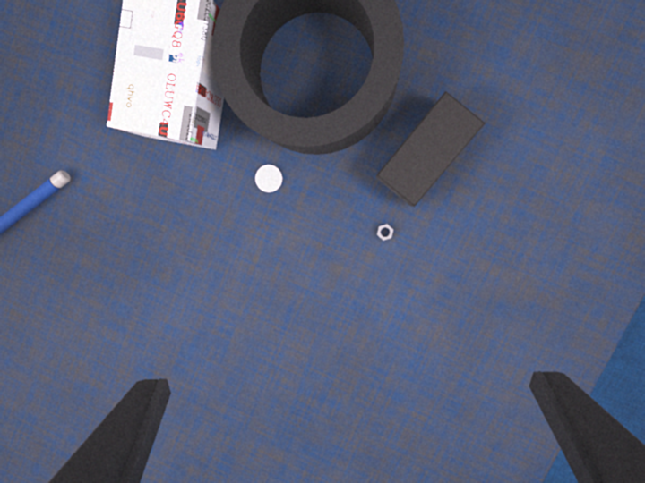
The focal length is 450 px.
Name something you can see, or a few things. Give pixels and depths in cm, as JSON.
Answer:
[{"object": "block", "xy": [430, 149], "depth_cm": 26.6}, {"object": "nut", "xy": [384, 237], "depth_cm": 29.9}, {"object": "pen", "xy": [33, 199], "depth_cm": 31.9}, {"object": "coin", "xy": [269, 178], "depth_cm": 30.6}, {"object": "box", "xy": [167, 72], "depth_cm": 26.2}]

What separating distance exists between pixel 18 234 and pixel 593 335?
41.1cm

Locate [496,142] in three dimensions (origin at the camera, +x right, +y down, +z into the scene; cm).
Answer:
(11.3, -6.4, 29.0)

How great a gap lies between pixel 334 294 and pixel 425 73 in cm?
15.8

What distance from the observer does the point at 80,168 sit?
1.057 ft

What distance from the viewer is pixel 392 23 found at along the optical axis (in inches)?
9.61

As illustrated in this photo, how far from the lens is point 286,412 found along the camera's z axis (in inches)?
12.73

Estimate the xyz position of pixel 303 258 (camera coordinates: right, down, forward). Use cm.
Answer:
(-1.3, 1.2, 31.1)

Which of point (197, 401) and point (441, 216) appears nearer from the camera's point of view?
point (441, 216)

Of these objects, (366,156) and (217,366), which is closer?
(366,156)

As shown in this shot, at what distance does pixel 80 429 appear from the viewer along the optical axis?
13.49 inches

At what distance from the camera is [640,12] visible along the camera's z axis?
27.4cm

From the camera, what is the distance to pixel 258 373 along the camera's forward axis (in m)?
0.323

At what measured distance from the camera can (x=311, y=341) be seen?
1.038 feet

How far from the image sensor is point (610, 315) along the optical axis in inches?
11.53

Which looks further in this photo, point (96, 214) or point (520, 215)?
point (96, 214)

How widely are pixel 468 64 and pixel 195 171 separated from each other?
194mm

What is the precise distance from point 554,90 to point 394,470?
0.277m
